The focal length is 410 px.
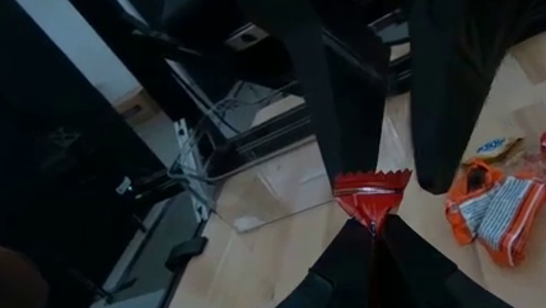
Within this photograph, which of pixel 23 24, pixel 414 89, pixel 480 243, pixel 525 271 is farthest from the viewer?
pixel 23 24

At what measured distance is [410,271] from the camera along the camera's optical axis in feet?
0.235

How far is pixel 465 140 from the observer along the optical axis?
0.342 ft

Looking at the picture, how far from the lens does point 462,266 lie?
0.282m

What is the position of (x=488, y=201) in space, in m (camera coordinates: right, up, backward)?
(0.160, -0.035, -0.289)

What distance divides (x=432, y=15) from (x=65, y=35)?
4.282 m

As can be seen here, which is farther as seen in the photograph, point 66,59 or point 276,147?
point 66,59

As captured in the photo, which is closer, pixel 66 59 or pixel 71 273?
pixel 71 273

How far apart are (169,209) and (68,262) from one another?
73.0 cm

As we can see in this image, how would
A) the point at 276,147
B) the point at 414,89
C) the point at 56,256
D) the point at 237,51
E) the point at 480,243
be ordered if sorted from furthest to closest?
the point at 56,256 > the point at 276,147 > the point at 480,243 > the point at 237,51 > the point at 414,89

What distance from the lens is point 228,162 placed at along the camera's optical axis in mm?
611

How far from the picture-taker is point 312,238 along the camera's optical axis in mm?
411

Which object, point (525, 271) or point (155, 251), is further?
point (155, 251)

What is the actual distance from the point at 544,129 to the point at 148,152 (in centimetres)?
307.9

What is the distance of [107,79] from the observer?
4.003 metres

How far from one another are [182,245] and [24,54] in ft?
8.750

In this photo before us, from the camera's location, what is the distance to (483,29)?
4.29 inches

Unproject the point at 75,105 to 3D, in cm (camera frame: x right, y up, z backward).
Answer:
(-126.1, 31.4, -285.6)

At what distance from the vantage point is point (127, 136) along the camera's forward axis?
3094 mm

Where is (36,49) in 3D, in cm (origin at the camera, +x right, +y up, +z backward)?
(-146.2, 65.3, -278.9)

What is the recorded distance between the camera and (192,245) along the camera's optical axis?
0.535 metres

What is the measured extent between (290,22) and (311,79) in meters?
0.022

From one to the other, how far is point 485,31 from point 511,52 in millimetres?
419
